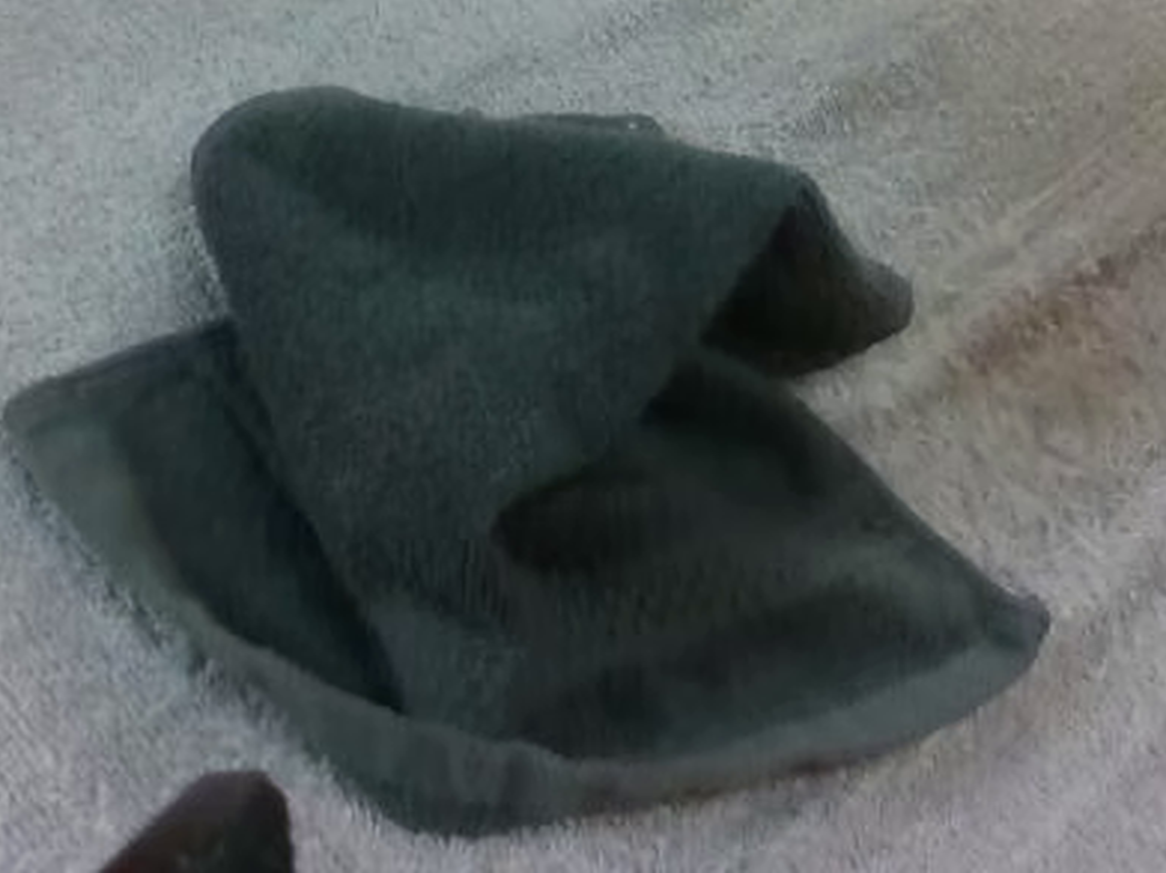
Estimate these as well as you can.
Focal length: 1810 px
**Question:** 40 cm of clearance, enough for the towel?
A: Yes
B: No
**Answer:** A

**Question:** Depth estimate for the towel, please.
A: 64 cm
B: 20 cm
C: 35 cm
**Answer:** C

